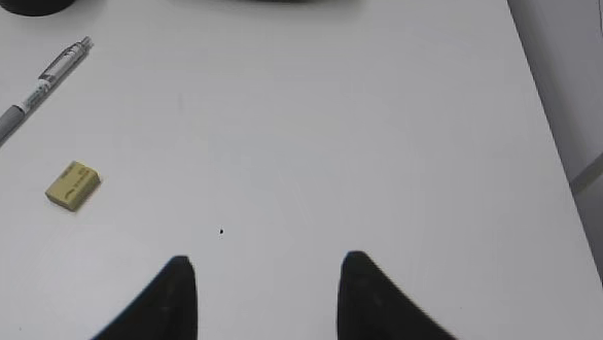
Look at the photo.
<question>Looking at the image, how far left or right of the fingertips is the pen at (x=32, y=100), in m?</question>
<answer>left 0.178 m</answer>
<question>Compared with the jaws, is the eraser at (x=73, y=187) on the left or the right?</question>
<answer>left</answer>
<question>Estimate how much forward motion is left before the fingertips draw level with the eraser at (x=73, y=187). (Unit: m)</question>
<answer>0.224 m</answer>
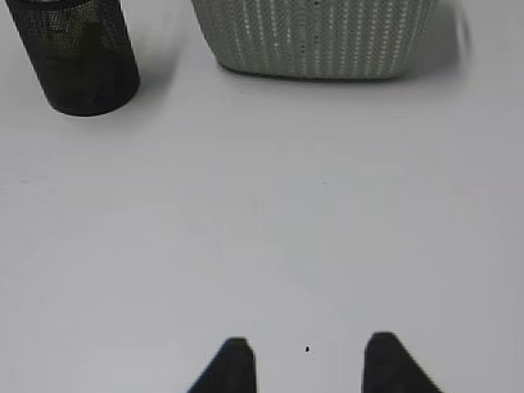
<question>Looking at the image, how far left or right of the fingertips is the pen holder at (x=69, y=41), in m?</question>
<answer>left 0.164 m</answer>
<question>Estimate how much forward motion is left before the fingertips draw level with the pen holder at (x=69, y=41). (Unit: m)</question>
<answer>0.375 m</answer>
